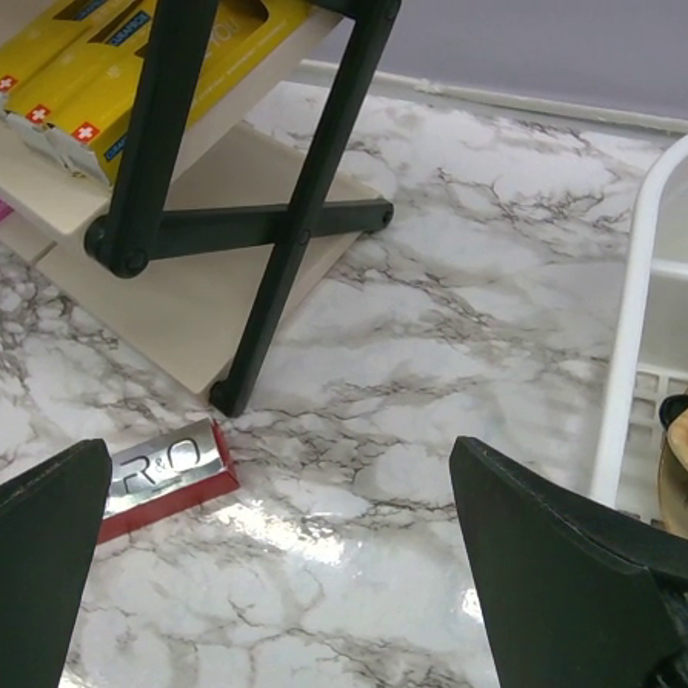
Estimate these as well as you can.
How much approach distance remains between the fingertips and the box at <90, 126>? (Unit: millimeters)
188 mm
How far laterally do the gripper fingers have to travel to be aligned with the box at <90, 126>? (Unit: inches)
3.6 in to the left
